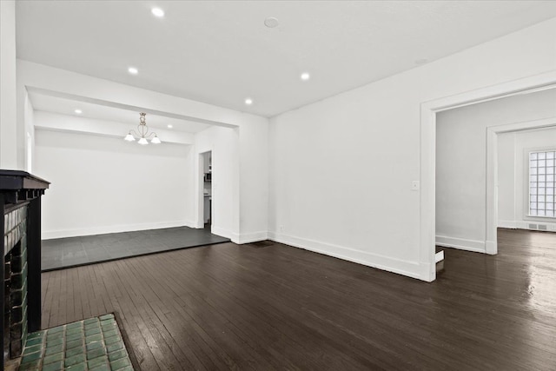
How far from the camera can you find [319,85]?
4211mm

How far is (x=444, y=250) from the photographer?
4.92m

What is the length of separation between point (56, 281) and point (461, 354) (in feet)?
15.0

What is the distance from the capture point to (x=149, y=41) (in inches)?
115

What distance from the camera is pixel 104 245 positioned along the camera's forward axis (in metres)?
5.30

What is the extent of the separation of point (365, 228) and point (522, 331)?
2.12m

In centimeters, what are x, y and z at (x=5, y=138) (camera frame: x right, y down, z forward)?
(-215, -37, 204)

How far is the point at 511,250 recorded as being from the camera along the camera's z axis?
4.91 m

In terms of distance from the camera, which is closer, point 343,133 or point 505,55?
point 505,55

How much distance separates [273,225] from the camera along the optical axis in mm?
5945

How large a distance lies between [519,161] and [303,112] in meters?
7.12

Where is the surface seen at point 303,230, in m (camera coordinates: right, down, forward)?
(0.52, 0.91, 5.22)

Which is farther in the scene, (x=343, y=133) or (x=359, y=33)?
(x=343, y=133)

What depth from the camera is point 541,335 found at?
213 cm

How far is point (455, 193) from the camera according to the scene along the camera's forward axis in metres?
5.18

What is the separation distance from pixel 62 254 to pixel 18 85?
286 centimetres

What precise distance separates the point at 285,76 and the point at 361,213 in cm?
245

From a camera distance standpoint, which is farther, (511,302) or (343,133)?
(343,133)

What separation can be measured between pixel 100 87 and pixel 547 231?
1078 cm

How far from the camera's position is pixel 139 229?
7.10 m

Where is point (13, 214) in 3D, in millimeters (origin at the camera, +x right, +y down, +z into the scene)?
(-1695, 184, 1652)

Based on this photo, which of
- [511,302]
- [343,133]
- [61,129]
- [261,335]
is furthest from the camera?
[61,129]

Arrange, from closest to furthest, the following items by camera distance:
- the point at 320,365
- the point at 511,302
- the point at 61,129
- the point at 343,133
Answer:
1. the point at 320,365
2. the point at 511,302
3. the point at 343,133
4. the point at 61,129
